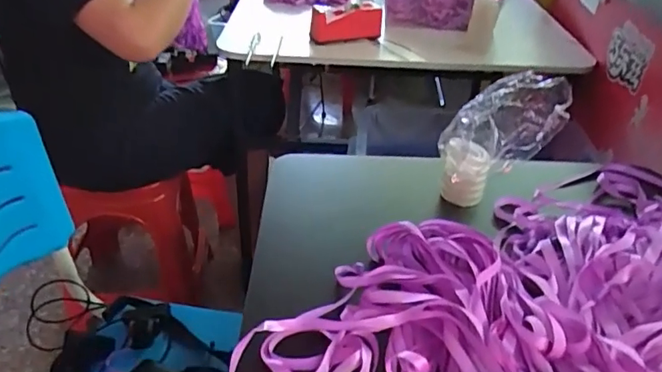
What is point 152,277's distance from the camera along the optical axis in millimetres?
1825

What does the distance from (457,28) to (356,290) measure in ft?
3.381

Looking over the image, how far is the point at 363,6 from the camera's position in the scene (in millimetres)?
1216

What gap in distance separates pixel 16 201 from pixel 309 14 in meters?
0.943

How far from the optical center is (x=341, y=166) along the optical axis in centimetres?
71.9

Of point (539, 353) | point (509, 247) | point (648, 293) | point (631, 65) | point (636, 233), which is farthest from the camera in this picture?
point (631, 65)

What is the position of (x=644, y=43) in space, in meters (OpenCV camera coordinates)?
(0.598, -0.273, 1.005)

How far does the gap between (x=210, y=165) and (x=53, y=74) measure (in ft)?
1.379

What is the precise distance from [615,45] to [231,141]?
0.898 meters

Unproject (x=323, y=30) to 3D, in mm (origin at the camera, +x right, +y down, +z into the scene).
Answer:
(-17, -360, 1224)

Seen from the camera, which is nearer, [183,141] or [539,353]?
[539,353]

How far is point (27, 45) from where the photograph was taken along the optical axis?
3.880 ft

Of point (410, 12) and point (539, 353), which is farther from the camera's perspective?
point (410, 12)

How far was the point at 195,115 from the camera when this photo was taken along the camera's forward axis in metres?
1.262

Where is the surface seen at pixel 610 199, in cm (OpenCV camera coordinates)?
(34.4, 1.6, 64.4)

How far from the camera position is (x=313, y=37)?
1247 mm

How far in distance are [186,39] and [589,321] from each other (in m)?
1.084

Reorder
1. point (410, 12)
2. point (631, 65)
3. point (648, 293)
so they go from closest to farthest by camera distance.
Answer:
1. point (648, 293)
2. point (631, 65)
3. point (410, 12)

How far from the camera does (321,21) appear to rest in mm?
1203

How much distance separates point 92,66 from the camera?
1.178 m

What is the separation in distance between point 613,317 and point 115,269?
1.677 meters

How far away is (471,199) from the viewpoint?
60.6 centimetres

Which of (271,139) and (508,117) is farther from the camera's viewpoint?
(271,139)
